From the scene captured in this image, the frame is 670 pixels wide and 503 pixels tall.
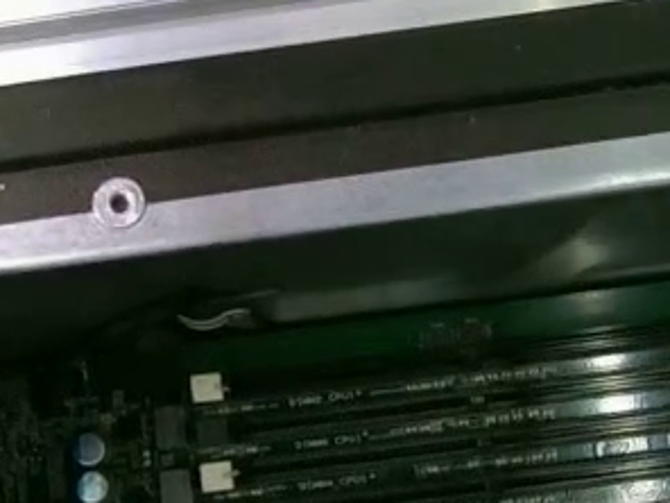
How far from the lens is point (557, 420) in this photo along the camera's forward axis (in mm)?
230

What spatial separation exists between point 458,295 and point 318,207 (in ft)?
0.507

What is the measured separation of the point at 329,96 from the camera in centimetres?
8.6

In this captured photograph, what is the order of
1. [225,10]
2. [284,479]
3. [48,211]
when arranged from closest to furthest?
1. [48,211]
2. [284,479]
3. [225,10]

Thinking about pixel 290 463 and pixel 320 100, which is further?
pixel 290 463

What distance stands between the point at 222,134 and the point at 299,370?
0.490ft

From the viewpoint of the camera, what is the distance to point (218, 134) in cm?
8.6

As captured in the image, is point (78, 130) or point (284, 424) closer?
point (78, 130)

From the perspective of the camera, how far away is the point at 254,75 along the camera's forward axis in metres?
0.086

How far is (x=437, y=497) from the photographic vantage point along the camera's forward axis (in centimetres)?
22.5

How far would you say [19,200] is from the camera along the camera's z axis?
0.273ft

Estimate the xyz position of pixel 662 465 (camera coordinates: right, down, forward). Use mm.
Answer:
(78, 51, 229)

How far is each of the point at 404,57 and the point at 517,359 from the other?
158 mm

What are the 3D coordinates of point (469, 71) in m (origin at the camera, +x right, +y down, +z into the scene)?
(0.013, -0.017, 0.088)

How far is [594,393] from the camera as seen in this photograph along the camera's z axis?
232 mm

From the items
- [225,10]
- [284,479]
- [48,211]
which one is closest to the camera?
[48,211]

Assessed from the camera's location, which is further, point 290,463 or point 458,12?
point 458,12

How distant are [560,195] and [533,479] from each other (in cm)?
15.4

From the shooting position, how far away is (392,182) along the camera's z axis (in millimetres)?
86

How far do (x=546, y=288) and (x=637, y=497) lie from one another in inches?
2.11

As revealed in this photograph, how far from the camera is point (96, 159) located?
3.35 inches

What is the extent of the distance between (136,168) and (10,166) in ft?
0.041

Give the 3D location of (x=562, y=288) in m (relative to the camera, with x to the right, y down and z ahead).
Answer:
(0.057, 0.009, 0.239)
